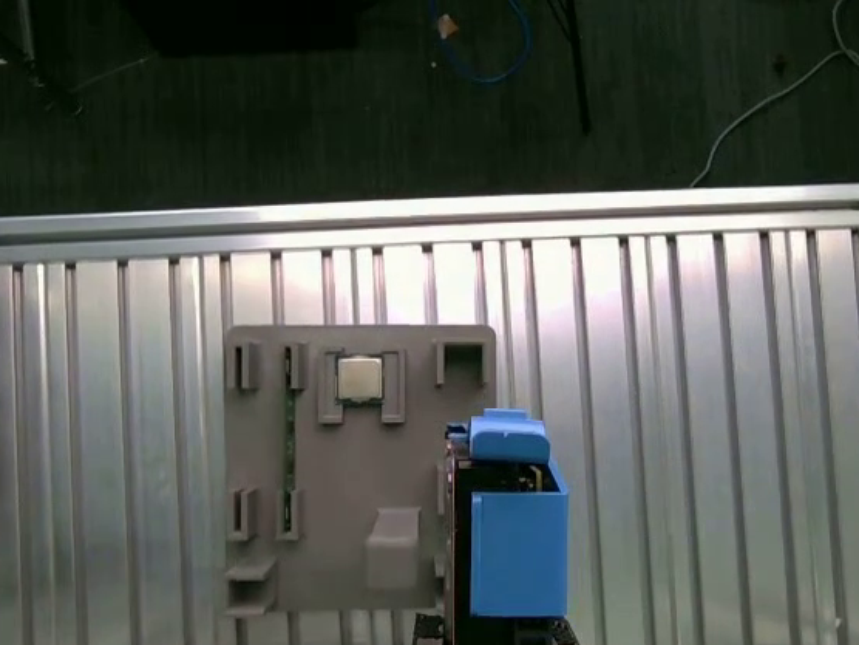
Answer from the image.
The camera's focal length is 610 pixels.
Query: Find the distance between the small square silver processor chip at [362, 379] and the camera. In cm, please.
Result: 45.1 centimeters, roughly.
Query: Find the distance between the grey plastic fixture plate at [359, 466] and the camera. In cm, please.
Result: 46.1 centimeters, roughly.
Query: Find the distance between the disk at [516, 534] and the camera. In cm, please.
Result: 12.3 centimeters, roughly.
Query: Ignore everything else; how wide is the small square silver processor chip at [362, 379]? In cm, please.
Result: 3.3 centimeters
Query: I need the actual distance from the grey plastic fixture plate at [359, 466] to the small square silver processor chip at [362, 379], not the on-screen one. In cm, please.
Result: ~6.6 centimeters
